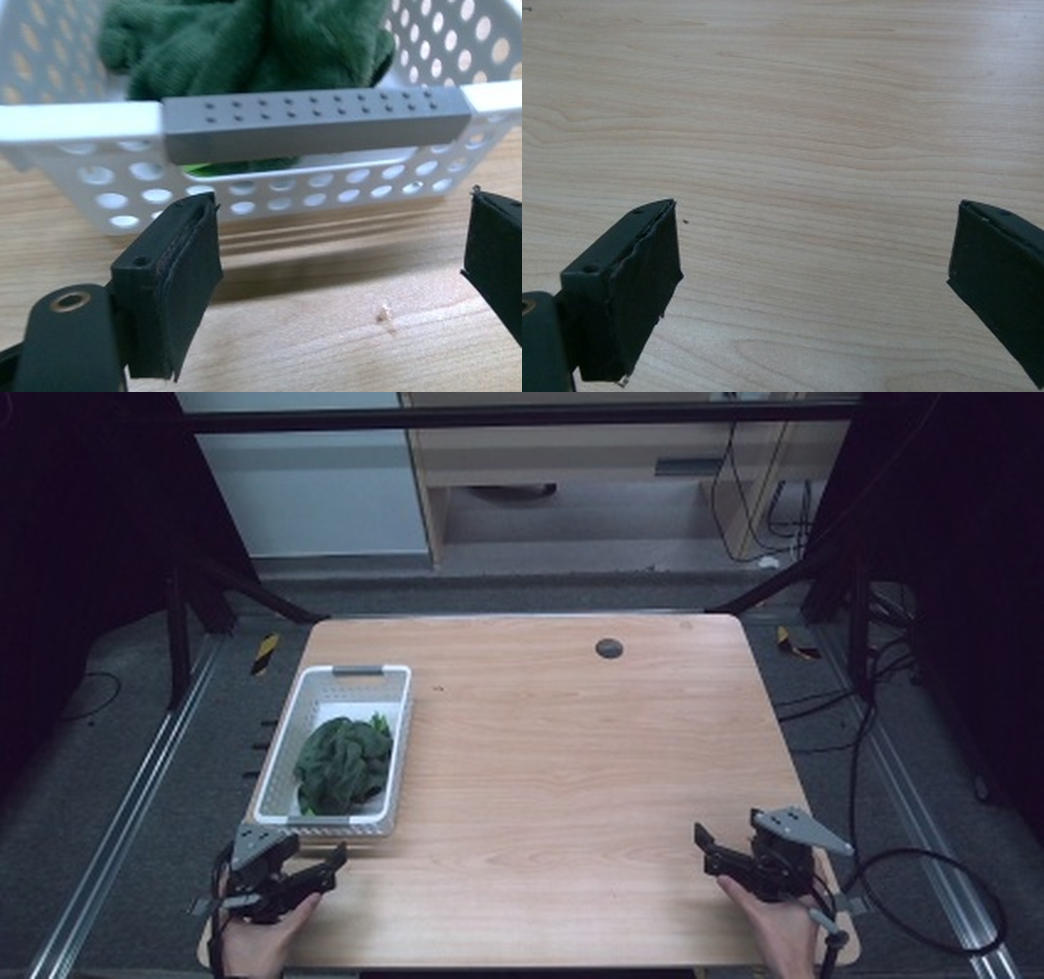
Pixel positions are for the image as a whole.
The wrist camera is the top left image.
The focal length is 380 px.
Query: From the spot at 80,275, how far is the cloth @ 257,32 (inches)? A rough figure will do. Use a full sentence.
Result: The cloth @ 257,32 lies at a distance from the spot at 80,275 of about 4 inches.
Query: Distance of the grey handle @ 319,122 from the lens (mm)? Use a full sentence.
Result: The estimated depth of the grey handle @ 319,122 from the camera is 93 millimetres.
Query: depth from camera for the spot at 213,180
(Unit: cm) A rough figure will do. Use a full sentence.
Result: The estimated depth of the spot at 213,180 from the camera is 12 centimetres.
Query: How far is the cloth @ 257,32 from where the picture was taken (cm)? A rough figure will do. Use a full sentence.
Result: The depth of the cloth @ 257,32 is 14 centimetres.
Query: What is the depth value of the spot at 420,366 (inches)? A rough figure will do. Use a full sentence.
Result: The distance from the camera to the spot at 420,366 is 5 inches.
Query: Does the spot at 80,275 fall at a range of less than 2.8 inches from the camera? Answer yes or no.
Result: no
